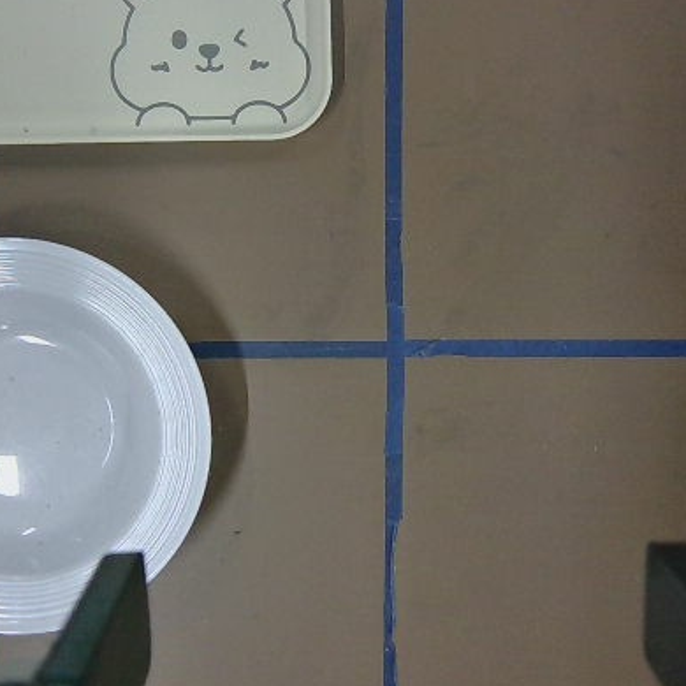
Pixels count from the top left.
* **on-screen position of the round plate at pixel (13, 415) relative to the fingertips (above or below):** above
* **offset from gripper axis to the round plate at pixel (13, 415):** 20 cm to the left and 6 cm down
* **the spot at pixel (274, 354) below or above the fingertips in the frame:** above
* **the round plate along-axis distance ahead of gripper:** 31 cm
